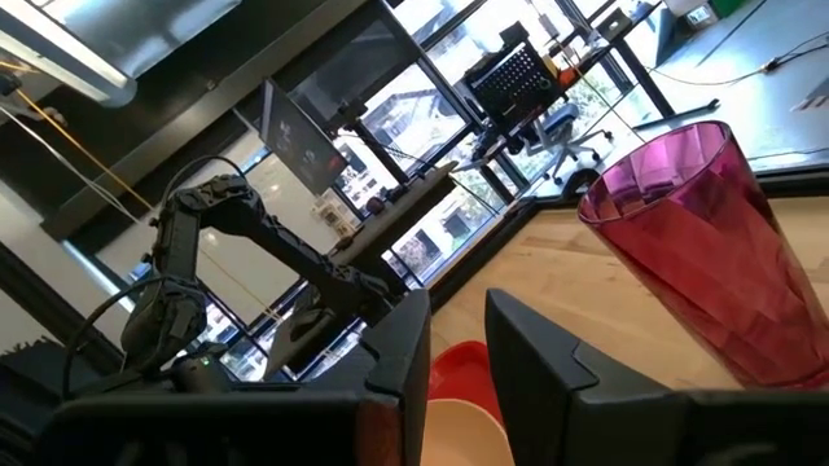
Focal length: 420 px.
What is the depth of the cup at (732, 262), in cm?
22.3
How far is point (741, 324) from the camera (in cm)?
23.4
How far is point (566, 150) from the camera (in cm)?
374.5
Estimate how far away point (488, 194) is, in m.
3.367
